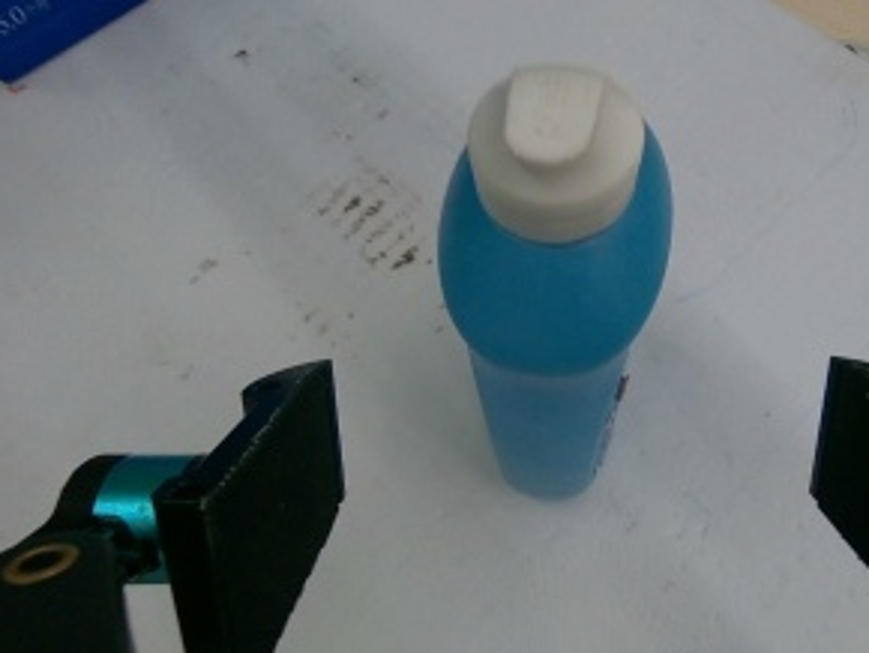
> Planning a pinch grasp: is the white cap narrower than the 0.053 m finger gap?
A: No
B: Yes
B: Yes
